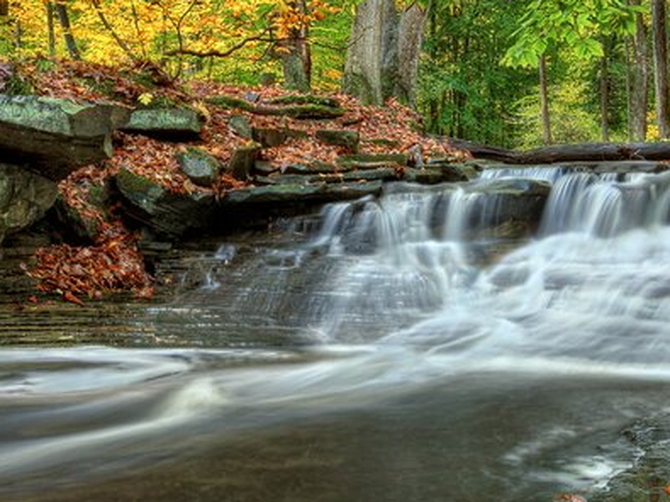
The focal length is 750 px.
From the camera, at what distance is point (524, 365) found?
6.45 metres

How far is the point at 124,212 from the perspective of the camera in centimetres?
915

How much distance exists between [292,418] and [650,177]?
7895 millimetres

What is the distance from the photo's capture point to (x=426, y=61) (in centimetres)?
2158

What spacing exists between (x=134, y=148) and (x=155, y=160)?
13.5 inches

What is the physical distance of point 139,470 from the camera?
3990 millimetres

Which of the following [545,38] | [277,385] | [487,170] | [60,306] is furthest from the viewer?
[487,170]

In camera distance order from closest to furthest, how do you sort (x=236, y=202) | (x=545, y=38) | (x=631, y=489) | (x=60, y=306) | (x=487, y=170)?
(x=631, y=489) < (x=545, y=38) < (x=60, y=306) < (x=236, y=202) < (x=487, y=170)

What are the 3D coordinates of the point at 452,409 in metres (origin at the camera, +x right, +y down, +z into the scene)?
(0.78, 1.05, 5.10)

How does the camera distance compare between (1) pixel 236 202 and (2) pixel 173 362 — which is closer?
(2) pixel 173 362

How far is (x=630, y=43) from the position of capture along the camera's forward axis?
2345 cm

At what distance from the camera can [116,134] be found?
954 cm

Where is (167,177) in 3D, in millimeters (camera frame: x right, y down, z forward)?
(-2061, -913, 9241)

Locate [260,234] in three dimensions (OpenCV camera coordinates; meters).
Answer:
(-0.98, -0.22, 9.91)

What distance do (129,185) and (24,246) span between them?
4.90 ft

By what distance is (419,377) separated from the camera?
6.16 m

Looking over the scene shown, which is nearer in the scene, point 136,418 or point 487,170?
point 136,418

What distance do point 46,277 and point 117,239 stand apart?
1089 millimetres

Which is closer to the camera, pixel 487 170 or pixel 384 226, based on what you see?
pixel 384 226

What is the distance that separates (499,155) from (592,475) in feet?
40.1

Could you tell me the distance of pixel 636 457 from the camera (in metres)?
3.81

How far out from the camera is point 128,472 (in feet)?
13.0

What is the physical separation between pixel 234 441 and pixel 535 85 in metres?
22.5
